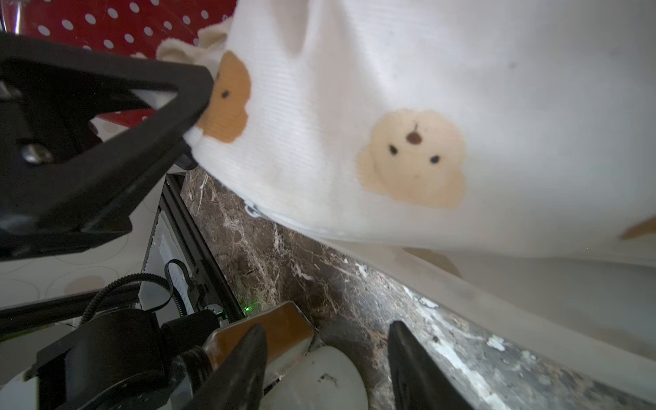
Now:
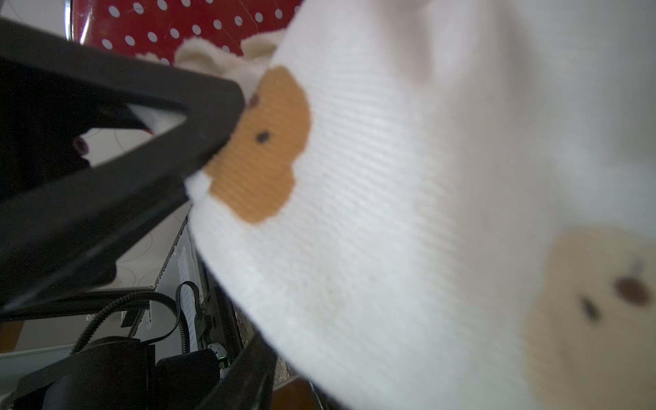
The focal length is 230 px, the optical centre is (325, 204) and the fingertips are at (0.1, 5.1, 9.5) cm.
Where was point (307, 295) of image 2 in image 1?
[263, 170]
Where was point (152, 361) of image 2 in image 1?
[156, 325]
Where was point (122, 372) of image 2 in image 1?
[131, 331]
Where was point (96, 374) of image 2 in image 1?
[110, 334]
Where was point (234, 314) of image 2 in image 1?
[223, 276]
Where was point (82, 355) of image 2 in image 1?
[92, 323]
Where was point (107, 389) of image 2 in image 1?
[121, 346]
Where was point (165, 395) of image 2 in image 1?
[174, 344]
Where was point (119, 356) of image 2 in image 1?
[126, 320]
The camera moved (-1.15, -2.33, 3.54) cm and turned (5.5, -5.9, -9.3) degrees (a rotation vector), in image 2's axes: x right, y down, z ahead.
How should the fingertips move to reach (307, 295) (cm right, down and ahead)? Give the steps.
In image 1: (263, 170)
Lens distortion: small, but non-square pixels can throw off triangulation
Depth by eye ≈ 4.2 cm
Right of the camera ≈ -0.3 cm
Down from the camera ≈ 1.5 cm
From the fingertips = (right, down, depth) - fingertips = (-0.3, 1.5, 4.2) - (0.1, 5.1, 9.5) = (-0.4, -3.6, -5.3) cm
Between the fingers? no
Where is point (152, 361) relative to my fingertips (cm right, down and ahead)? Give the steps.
In image 1: (156, 325)
Lens distortion: small
Without the rotation = (156, 325) rotated by (-5.5, 5.9, 9.3) degrees = (165, 317)
Disparity in y = 317 - 361 = -44 px
Pixels from centre = 317 - 204 = 113 px
Depth = (focal length × move down - pixels from centre × move ahead) / disparity = (230 × (-2.33) - 113 × 3.54) / (-44) = (-535.9 - 400.02) / (-44) = -935.92 / (-44) = 21.3 cm
Right of the camera ≈ -16.0 cm
Down from the camera ≈ 13.6 cm
From the fingertips = (right, down, depth) - fingertips = (-16.0, 13.6, 21.3) - (0.1, 5.1, 9.5) = (-16.1, 8.5, 11.8) cm
Between the fingers? no
